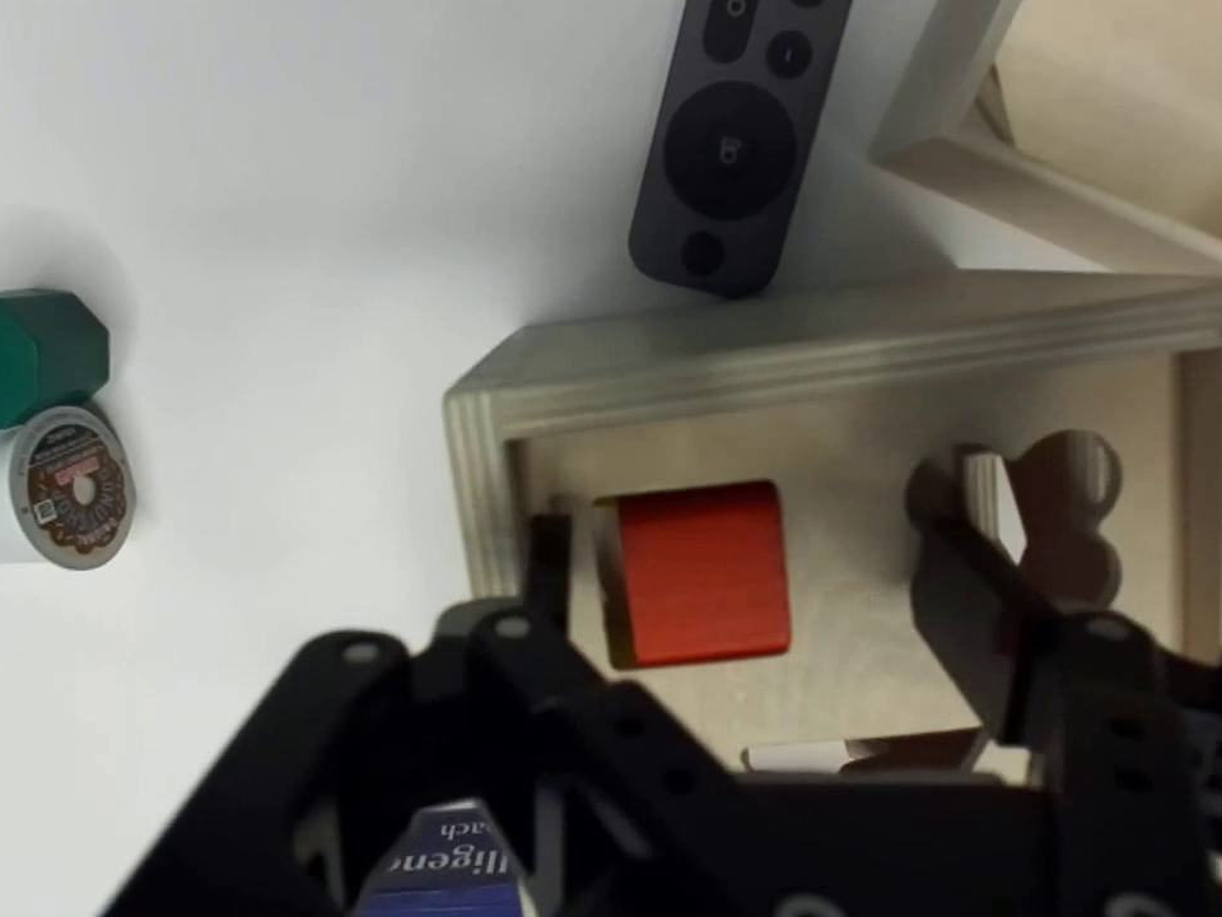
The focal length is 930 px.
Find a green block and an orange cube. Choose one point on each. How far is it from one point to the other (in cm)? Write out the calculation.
Green block: at (9, 358), depth ≈ 26.0 cm
Orange cube: at (705, 575), depth ≈ 16.8 cm
Gap in the image plane ≈ 18.7 cm
Depth gap = 26.0 - 16.8 = 9.2 cm
Straight-line distance = √(gap in the image plane² + depth gap²) = √(18.7² + 9.2²) = 20.8 cm
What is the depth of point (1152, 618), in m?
0.176
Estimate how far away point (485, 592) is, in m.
0.159
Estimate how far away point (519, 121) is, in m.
0.282
